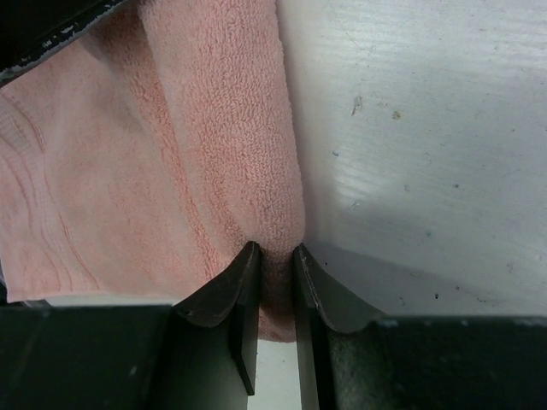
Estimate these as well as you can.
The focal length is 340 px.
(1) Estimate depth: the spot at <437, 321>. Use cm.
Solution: 3.3 cm.
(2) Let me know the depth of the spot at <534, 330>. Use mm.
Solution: 33 mm.
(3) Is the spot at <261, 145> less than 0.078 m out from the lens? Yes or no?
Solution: No.
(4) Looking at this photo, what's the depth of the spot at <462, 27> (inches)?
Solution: 4.0 in.
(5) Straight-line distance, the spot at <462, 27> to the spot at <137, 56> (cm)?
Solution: 13.9 cm.
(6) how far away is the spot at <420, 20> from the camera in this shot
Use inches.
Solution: 4.2 in.
